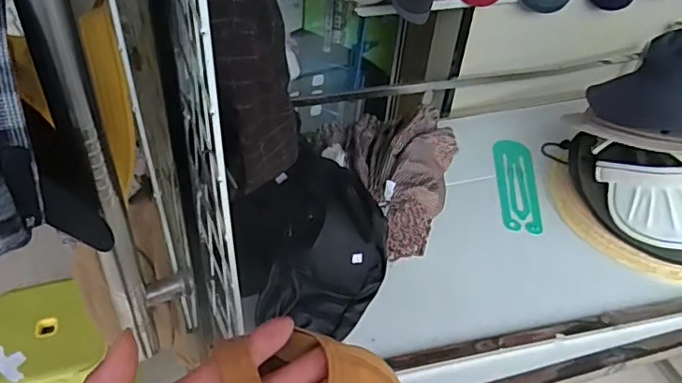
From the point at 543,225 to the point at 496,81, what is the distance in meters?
0.406

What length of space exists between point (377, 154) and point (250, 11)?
0.636 metres

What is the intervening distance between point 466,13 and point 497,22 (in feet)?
0.302

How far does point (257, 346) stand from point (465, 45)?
1037 millimetres

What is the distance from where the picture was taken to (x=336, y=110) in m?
1.562

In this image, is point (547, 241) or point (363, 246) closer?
point (363, 246)

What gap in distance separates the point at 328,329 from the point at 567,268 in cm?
44.1

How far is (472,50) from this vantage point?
4.029ft

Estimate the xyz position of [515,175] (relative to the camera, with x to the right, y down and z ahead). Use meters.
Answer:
(0.358, -0.036, 1.176)

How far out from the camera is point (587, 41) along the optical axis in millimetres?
1305

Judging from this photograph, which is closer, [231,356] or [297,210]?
[231,356]

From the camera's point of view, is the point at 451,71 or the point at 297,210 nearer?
the point at 297,210

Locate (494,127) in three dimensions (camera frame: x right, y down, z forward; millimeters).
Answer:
(343, -147, 1273)

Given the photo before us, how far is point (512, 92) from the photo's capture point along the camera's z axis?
1.336 meters

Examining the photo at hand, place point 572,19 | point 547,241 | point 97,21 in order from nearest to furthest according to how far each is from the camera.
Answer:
point 97,21
point 547,241
point 572,19

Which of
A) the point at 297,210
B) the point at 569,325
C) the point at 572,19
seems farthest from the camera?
the point at 572,19

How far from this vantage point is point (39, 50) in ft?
1.207

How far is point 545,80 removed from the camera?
4.387 ft

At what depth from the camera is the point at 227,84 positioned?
40.0 cm

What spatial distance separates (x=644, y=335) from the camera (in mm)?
886

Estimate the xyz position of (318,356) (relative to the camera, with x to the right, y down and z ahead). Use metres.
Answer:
(-0.013, 0.090, 0.312)

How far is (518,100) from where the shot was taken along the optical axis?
1.333 metres
